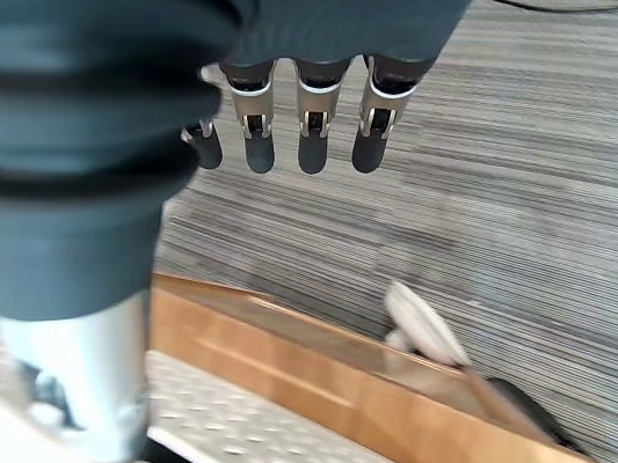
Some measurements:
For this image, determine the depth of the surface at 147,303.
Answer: 6.6 centimeters
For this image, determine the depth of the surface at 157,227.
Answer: 6.1 centimeters
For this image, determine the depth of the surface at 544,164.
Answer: 53.5 centimeters
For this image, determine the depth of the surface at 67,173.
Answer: 4.4 centimeters
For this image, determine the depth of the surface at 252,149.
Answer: 17.7 centimeters
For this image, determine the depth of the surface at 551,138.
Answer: 54.1 centimeters
